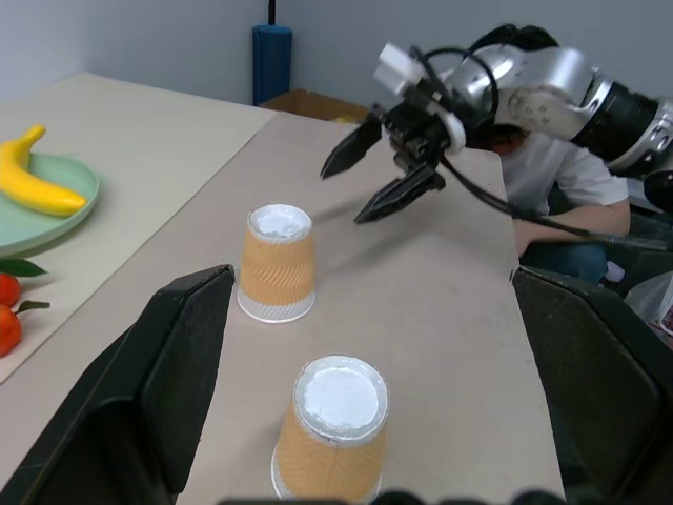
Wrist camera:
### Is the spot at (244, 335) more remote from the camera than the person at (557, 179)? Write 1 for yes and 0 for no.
0

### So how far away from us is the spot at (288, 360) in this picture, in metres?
0.326 metres

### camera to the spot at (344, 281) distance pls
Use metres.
0.407 metres

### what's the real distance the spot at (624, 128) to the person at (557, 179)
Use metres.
0.665 metres

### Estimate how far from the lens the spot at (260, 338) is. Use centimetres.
34.2 centimetres

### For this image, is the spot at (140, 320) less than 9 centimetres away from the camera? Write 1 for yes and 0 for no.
1

